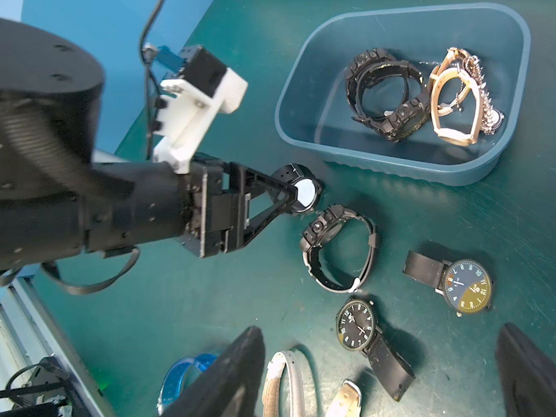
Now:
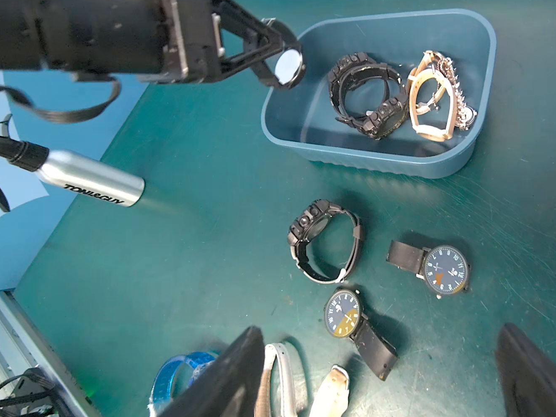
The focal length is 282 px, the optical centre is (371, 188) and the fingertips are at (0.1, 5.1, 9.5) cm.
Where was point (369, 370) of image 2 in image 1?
[382, 387]
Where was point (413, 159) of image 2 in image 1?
[435, 166]
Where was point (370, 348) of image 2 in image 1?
[384, 366]
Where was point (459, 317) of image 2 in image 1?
[481, 337]
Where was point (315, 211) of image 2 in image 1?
[329, 217]
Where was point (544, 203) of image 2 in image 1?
out of view
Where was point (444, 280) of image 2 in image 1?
[465, 297]
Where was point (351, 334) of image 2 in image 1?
[364, 347]
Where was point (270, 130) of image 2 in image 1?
[284, 128]
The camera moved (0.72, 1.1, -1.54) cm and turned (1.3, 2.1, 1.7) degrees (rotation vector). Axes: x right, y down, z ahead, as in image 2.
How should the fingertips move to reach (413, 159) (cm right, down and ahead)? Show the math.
Match in image 1: (435, 166)
Lens distortion: small
With the camera's turn undone = (435, 166) rotated by (-1.3, -2.1, -1.7) degrees = (424, 171)
Disparity in y = 171 - 159 = 12 px
Pixels from centre = 171 - 188 = -17 px
Depth = (focal length · move down - pixels from centre · move ahead) / disparity = (282 · 1.1 - (-17) · (-1.54)) / 12 = (310.2 - 26.18) / 12 = 284.02 / 12 = 23.7 cm
Right of the camera = (x - centre x) · depth / focal length = (413 - 371) · 23.7 / 282 = 3.5 cm
Down from the camera = (y - centre y) · depth / focal length = (159 - 188) · 23.7 / 282 = -2.4 cm
From the fingertips = (right, down, depth) - fingertips = (3.5, -2.4, 23.7) - (0.1, 5.1, 9.5) = (3.4, -7.5, 14.2) cm
Between the fingers? no
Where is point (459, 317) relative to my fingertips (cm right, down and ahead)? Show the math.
Match in image 1: (481, 337)
Lens distortion: small
With the camera's turn undone = (481, 337) rotated by (-1.3, -2.1, -1.7) degrees = (475, 340)
Disparity in y = 340 - 317 = 23 px
Pixels from centre = 340 - 188 = 152 px
Depth = (focal length · move down - pixels from centre · move ahead) / disparity = (282 · 1.1 - 152 · (-1.54)) / 23 = (310.2 - (-234.08)) / 23 = 544.28 / 23 = 23.7 cm
Right of the camera ≈ 7.4 cm
Down from the camera ≈ 10.1 cm
From the fingertips = (right, down, depth) - fingertips = (7.4, 10.1, 23.7) - (0.1, 5.1, 9.5) = (7.3, 5.0, 14.2) cm
Between the fingers? no
